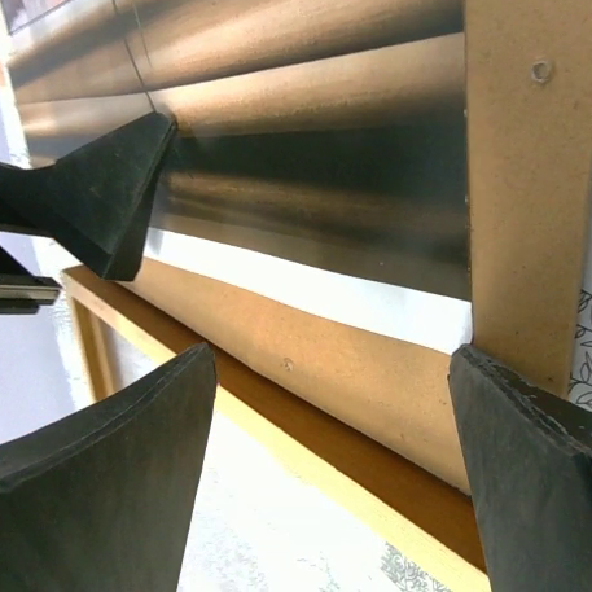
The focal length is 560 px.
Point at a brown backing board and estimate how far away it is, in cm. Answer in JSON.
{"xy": [530, 118], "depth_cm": 11.7}
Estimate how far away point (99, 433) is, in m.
0.086
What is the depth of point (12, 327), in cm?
55.1
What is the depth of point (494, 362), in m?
0.125
